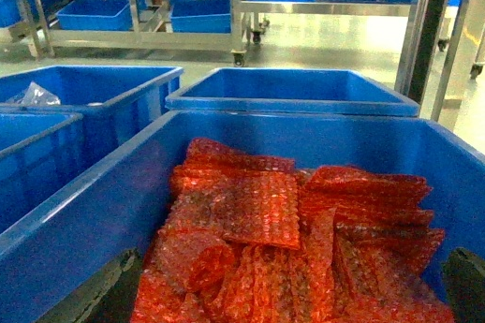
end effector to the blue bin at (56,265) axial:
0.101 m
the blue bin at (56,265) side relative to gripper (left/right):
left
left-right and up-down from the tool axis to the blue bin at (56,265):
left by 0.138 m, down by 0.101 m
